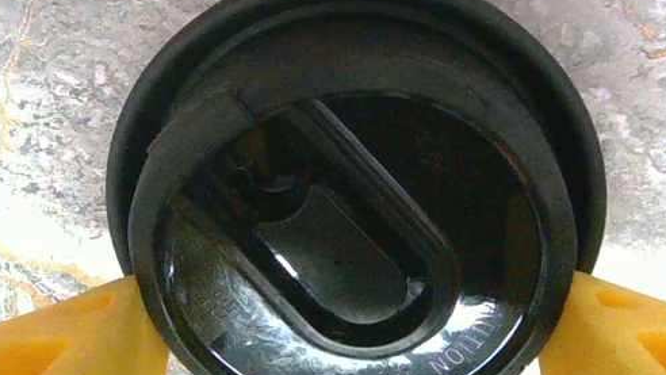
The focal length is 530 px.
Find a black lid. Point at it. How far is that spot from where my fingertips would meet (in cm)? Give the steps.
Where the fingertips would meet: at (348, 310), depth ~ 9.3 cm
Black lid: at (356, 183), depth ~ 8.0 cm
Forward = object depth - fingertip depth = 8.0 - 9.3 = -1.3 cm
Right of the fingertips ~ 0.1 cm
Down from the fingertips ~ -2.4 cm
Total distance = sqrt(forward**2 + right**2 + down**2) = sqrt((-1.3)**2 + 0.1**2 + (-2.4)**2) = 2.7 cm
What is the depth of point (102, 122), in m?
0.10
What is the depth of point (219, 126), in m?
0.07
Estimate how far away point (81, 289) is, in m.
0.11
